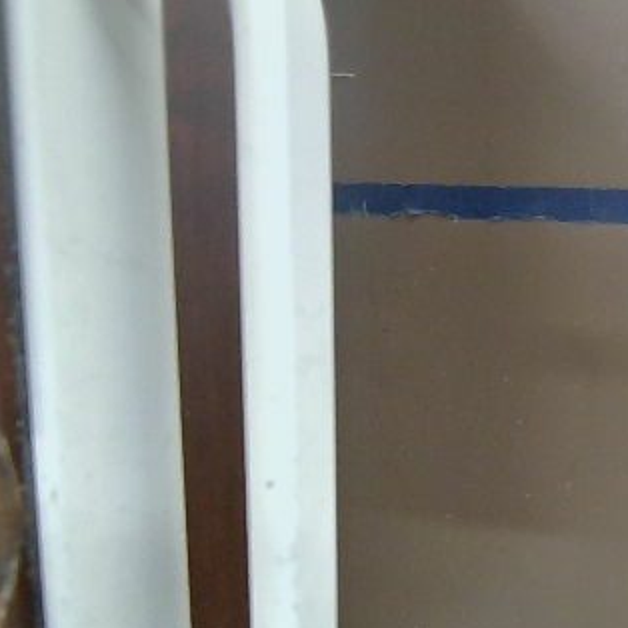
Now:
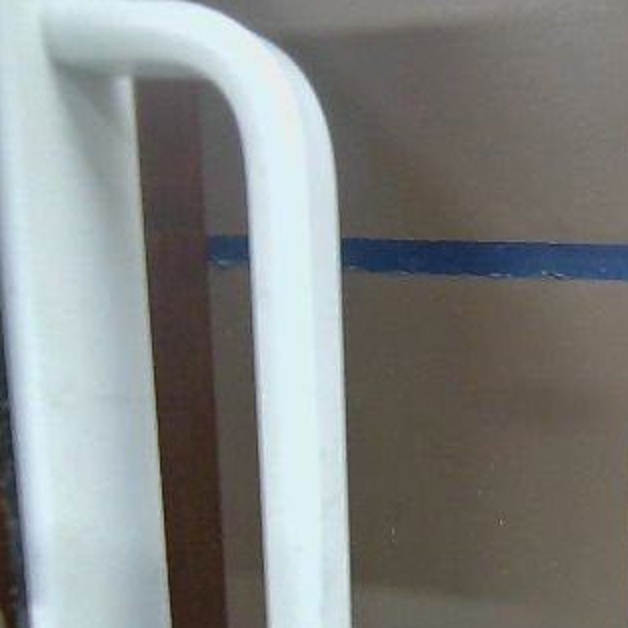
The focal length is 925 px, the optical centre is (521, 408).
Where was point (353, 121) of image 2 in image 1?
[549, 67]
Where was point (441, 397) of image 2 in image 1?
[624, 348]
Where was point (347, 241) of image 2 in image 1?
[537, 189]
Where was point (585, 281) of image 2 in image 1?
out of view
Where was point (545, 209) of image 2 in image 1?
out of view
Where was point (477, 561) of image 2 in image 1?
out of view
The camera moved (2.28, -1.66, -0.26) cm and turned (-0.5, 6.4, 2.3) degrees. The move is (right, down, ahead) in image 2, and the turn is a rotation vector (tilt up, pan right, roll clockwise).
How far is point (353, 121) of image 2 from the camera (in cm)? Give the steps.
Same point in image 1: (549, 67)
Lens distortion: small
Without the rotation = (549, 67) rotated by (0.5, -6.4, -2.3) degrees = (431, 58)
Parallax in x = 431 - 353 = 78 px
Pixels from centre = 431 - 521 = -90 px
Depth = (focal length × move right - pixels from centre × move ahead) / parallax = (925 × 2.28 - (-90) × (-0.26)) / 78 = (2109 - 23.4) / 78 = 2085.6 / 78 = 26.7 cm
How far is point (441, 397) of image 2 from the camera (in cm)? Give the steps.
Same point in image 1: (624, 348)
Lens distortion: small
Without the rotation = (624, 348) rotated by (0.5, -6.4, -2.3) degrees = (518, 338)
Parallax in x = 518 - 441 = 77 px
Pixels from centre = 518 - 521 = -3 px
Depth = (focal length × move right - pixels from centre × move ahead) / parallax = (925 × 2.28 - (-3) × (-0.26)) / 77 = (2109 - 0.78) / 77 = 2108.22 / 77 = 27.4 cm
